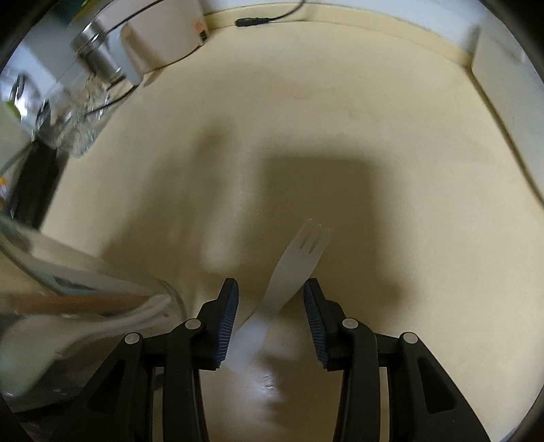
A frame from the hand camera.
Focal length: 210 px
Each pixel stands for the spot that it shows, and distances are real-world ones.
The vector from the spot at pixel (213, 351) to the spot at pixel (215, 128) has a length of 0.182 m.
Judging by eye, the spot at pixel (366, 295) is 0.121 m from the camera.
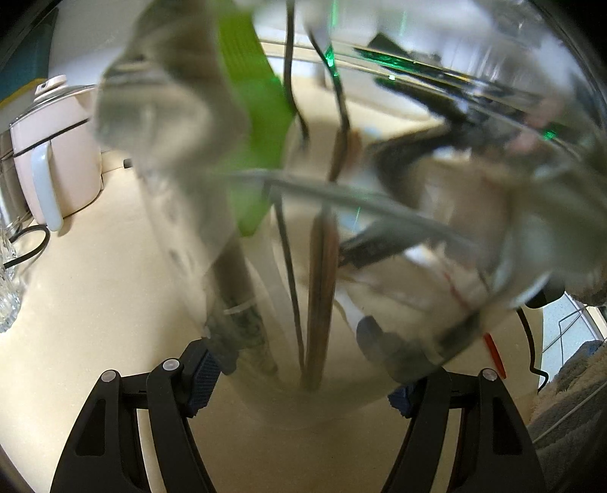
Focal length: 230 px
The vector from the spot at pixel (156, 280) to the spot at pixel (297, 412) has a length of 0.157 m.
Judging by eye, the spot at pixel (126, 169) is 0.347 m from the camera.
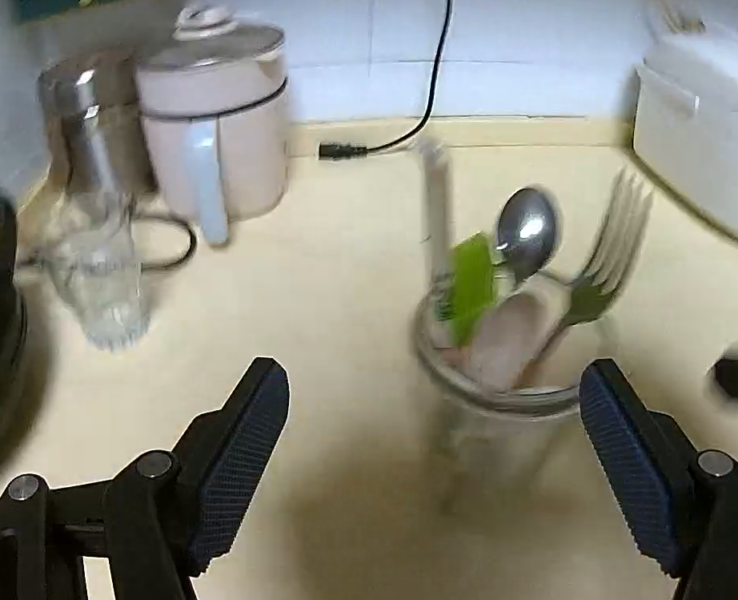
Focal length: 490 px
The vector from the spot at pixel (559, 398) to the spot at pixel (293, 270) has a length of 0.311 m.
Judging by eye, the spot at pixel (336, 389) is 0.372 m from the camera.
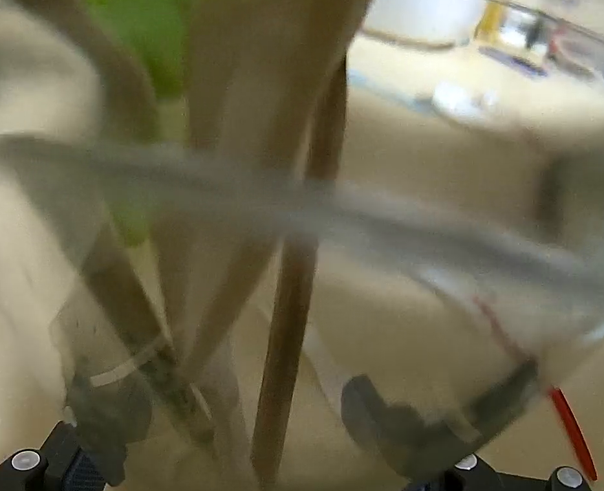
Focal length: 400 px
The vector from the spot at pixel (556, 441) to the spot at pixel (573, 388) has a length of 0.053 m.
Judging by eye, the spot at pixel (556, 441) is 0.176 m from the camera.
